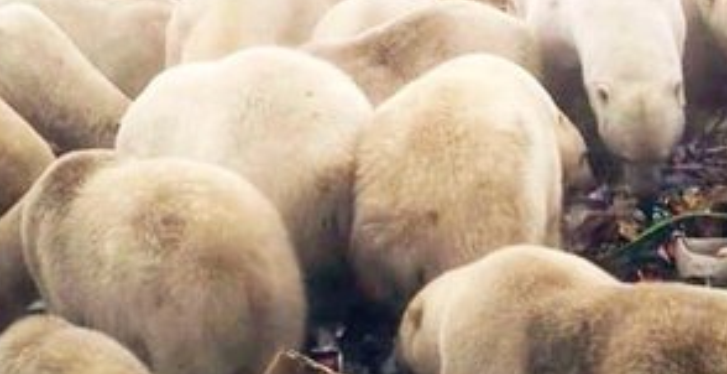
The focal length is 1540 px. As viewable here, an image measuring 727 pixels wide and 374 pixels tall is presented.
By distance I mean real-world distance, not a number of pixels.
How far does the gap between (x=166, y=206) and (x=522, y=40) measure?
1.71m

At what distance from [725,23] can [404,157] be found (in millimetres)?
1816

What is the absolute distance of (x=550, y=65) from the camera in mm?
5079

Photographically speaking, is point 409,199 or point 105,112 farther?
point 105,112

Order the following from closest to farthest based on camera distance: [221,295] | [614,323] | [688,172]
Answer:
[614,323] → [221,295] → [688,172]

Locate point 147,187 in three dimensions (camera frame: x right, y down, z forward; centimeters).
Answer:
(-54, 0, 386)

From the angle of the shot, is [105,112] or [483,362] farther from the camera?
[105,112]

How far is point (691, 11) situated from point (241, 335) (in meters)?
2.58

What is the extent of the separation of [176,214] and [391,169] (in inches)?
24.3

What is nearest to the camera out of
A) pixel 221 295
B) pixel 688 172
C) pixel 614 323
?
pixel 614 323

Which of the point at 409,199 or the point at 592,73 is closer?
the point at 409,199

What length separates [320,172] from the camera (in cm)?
419

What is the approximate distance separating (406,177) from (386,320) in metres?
0.41

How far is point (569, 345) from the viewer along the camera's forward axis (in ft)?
10.1

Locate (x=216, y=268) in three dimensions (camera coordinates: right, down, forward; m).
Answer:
(-0.35, 0.19, 3.66)

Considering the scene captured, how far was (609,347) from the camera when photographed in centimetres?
300

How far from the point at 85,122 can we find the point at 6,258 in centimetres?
82

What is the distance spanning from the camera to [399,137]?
4080mm

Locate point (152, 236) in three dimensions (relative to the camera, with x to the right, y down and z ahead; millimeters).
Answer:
(-513, 120, 3734)

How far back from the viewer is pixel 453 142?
3981 mm

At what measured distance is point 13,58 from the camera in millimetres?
4907

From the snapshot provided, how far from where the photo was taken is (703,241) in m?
4.04

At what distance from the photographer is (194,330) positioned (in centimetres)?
365
